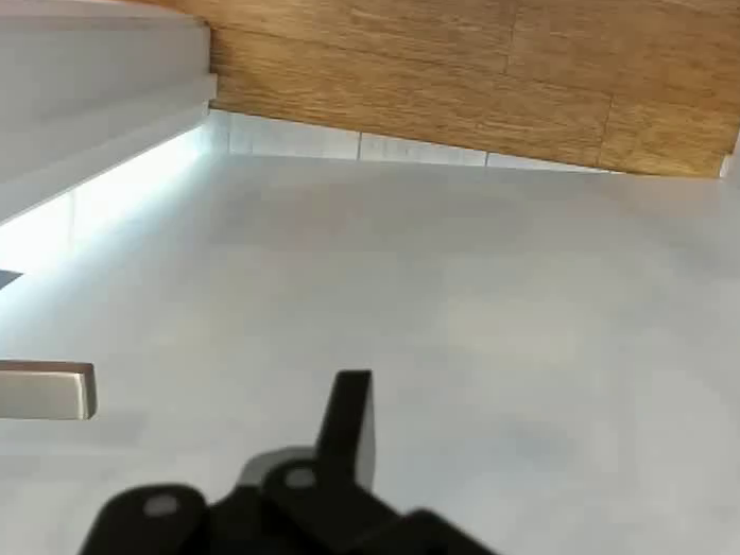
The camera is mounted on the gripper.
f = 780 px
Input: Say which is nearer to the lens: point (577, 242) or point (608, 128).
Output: The closer one is point (577, 242).
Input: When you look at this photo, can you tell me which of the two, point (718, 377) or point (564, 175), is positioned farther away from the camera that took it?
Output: My answer is point (564, 175).
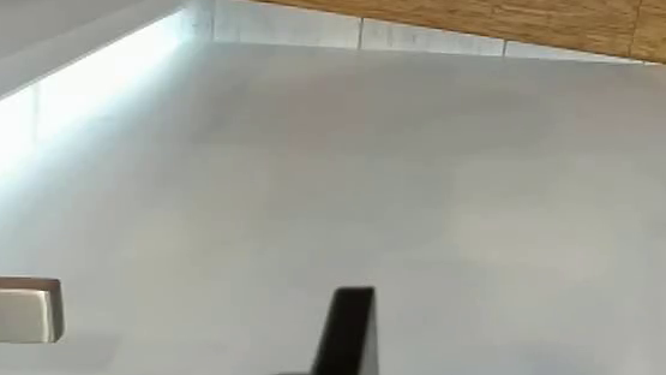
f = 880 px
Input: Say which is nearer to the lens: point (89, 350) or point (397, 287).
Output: The closer one is point (89, 350).
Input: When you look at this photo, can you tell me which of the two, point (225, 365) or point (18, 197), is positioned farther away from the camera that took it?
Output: My answer is point (18, 197).
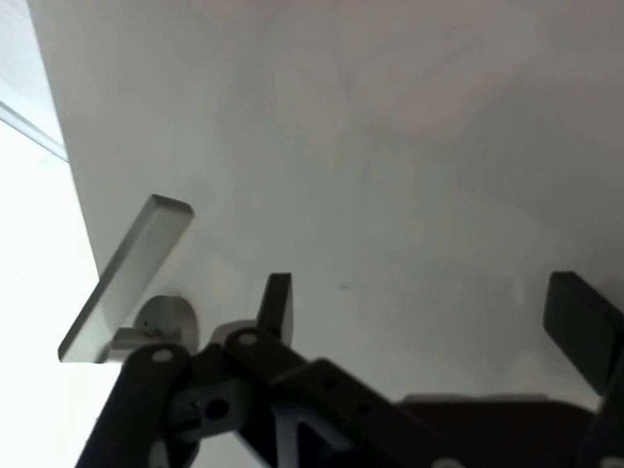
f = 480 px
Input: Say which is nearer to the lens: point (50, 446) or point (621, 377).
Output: The closer one is point (621, 377).
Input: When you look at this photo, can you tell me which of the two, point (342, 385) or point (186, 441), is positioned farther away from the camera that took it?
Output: My answer is point (186, 441).
